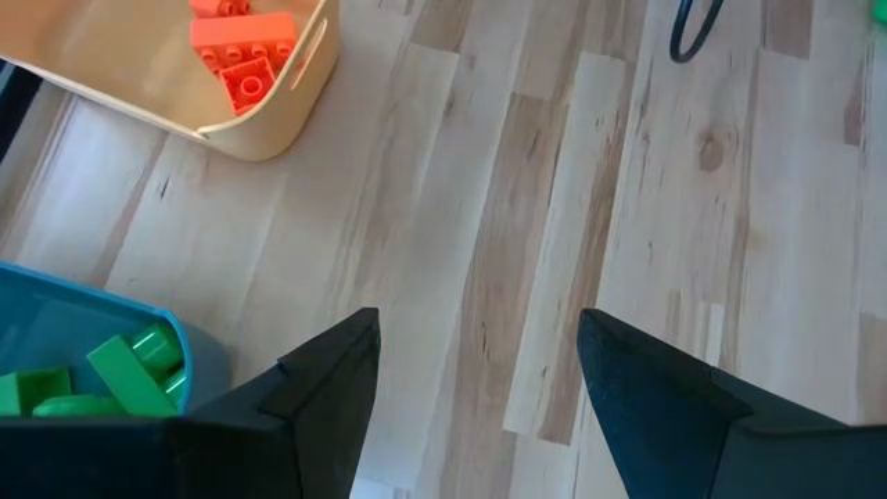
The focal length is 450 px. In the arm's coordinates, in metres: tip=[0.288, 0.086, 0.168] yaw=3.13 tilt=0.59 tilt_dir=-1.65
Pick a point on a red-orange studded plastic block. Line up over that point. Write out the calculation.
Red-orange studded plastic block: at (232, 40)
Going straight down, the gripper lands at: (452, 352)
Offset right in the image ≈ -0.144 m
Offset up in the image ≈ 0.195 m
Image right, in the arm's axes = (cos(yaw), sin(yaw)) = (cos(3.13), sin(3.13)) = (-1.000, 0.012)
Image up, in the arm's axes = (-sin(yaw), cos(yaw)) = (-0.012, -1.000)
Move = offset right × image right + offset up × image up = -0.144 × (-1.000, 0.012) + 0.195 × (-0.012, -1.000) = (0.142, -0.197) m
Goal = tip + move = (0.288, 0.086) + (0.142, -0.197) = (0.430, -0.111) m
Length of the move = √(0.142² + (-0.197)²) = 0.243 m
Lined up before the move (within 0.02 m)? 0.243 ≥ 0.02, so no
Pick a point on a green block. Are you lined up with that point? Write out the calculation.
Green block: at (128, 379)
Going straight down, the gripper lands at: (452, 352)
Offset right in the image ≈ -0.179 m
Offset up in the image ≈ -0.016 m
Image right, in the arm's axes = (cos(yaw), sin(yaw)) = (cos(3.13), sin(3.13)) = (-1.000, 0.012)
Image up, in the arm's axes = (-sin(yaw), cos(yaw)) = (-0.012, -1.000)
Move = offset right × image right + offset up × image up = -0.179 × (-1.000, 0.012) + (-0.016) × (-0.012, -1.000) = (0.179, 0.014) m
Goal = tip + move = (0.288, 0.086) + (0.179, 0.014) = (0.467, 0.100) m
Length of the move = √(0.179² + 0.014²) = 0.180 m
Lined up (within 0.02 m)? 0.180 ≥ 0.02, so no
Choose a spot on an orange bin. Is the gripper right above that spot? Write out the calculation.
Orange bin: at (106, 47)
Going straight down, the gripper lands at: (452, 352)
Offset right in the image ≈ -0.243 m
Offset up in the image ≈ 0.208 m
Image right, in the arm's axes = (cos(yaw), sin(yaw)) = (cos(3.13), sin(3.13)) = (-1.000, 0.012)
Image up, in the arm's axes = (-sin(yaw), cos(yaw)) = (-0.012, -1.000)
Move = offset right × image right + offset up × image up = -0.243 × (-1.000, 0.012) + 0.208 × (-0.012, -1.000) = (0.241, -0.211) m
Goal = tip + move = (0.288, 0.086) + (0.241, -0.211) = (0.529, -0.125) m
Length of the move = √(0.241² + (-0.211)²) = 0.320 m
Lined up (within 0.02 m)? 0.320 ≥ 0.02, so no
